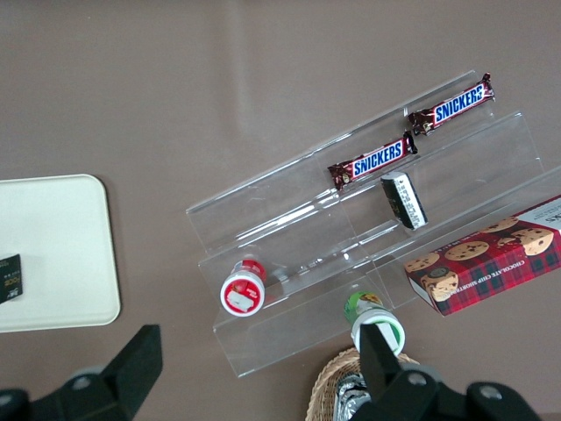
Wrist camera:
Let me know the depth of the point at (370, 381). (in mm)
122 millimeters.
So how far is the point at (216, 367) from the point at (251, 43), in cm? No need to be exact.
53 centimeters.
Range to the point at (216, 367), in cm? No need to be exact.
59 centimeters.
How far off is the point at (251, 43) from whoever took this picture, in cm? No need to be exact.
54 centimeters.
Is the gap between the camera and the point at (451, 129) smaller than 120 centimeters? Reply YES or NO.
YES.
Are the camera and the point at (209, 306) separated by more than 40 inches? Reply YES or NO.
NO.
